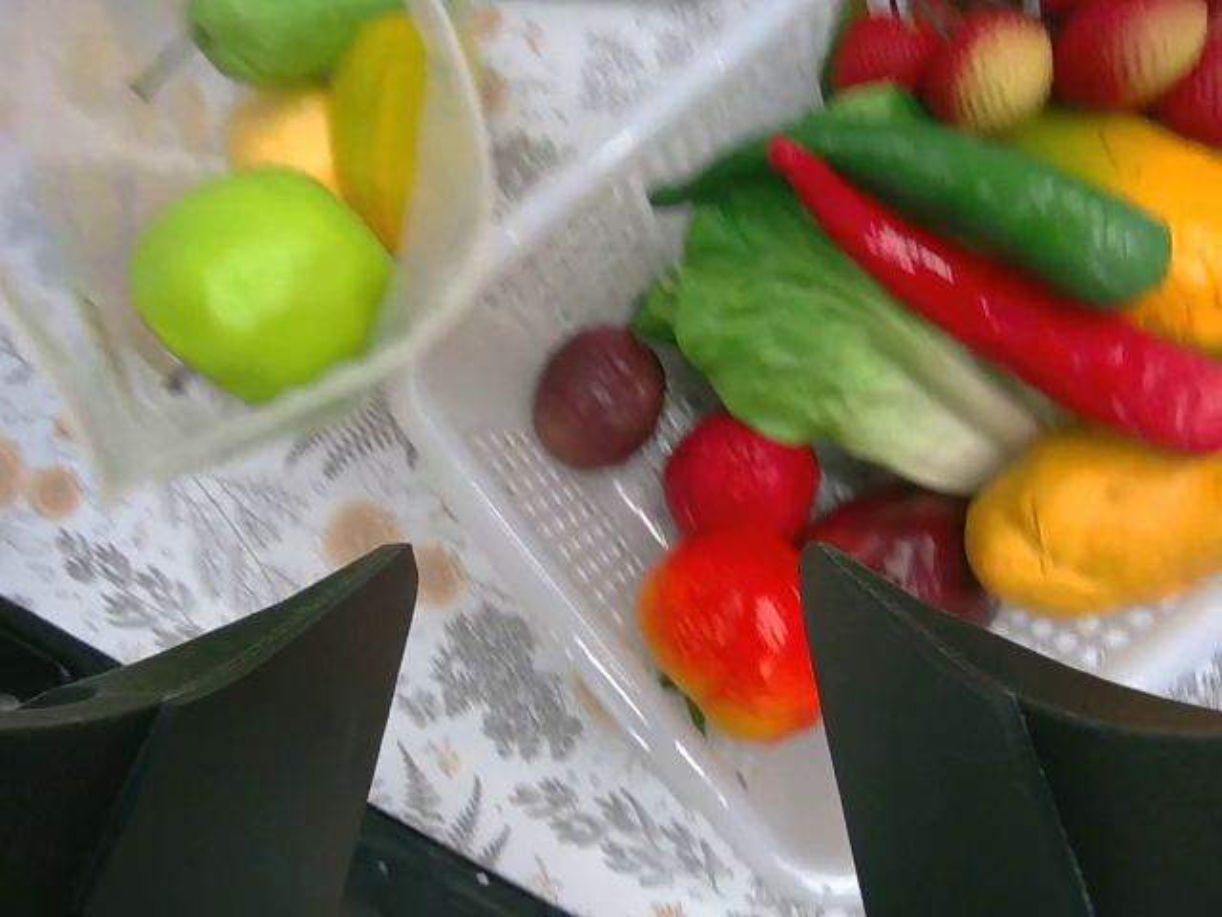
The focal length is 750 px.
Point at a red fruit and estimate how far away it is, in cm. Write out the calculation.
Pixel: (728, 472)
Edges: (665, 471), (820, 477)
Span in pixels = √((820 - 665)² + (477 - 471)²) = 155 px
Physical span ≈ 6.2 cm
Distance from the camera = focal length × physical span / span in pixels = 750 × 6.2 / 155 = 30.0 cm
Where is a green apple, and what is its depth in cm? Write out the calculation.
Pixel: (260, 277)
Edges: (180, 199), (340, 360)
Span in pixels = √((340 - 180)² + (360 - 199)²) = 227 px
Physical span ≈ 6.4 cm
Distance from the camera = focal length × physical span / span in pixels = 750 × 6.4 / 227 = 21.1 cm
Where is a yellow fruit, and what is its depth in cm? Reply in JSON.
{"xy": [277, 128], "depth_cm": 30.3}
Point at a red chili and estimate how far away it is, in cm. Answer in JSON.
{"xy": [1152, 390], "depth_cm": 21.6}
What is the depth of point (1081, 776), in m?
0.060
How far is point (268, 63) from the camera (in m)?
0.279
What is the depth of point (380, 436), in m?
0.382
